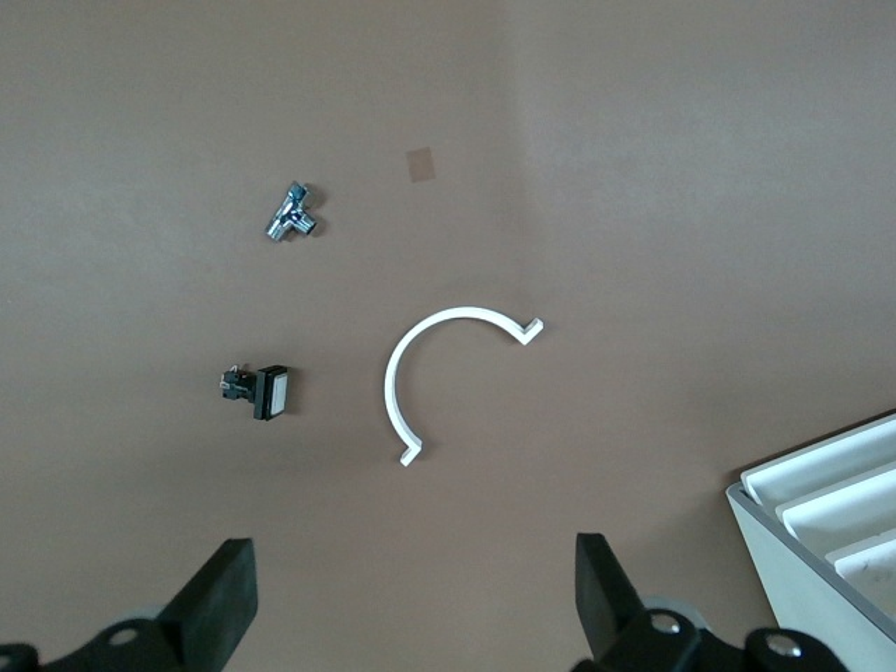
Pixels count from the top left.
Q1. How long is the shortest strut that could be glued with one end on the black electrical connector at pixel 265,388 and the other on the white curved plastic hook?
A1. 10 cm

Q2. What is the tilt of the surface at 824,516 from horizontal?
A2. 10°

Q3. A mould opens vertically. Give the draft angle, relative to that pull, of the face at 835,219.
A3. 90°

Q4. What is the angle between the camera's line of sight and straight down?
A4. 8°

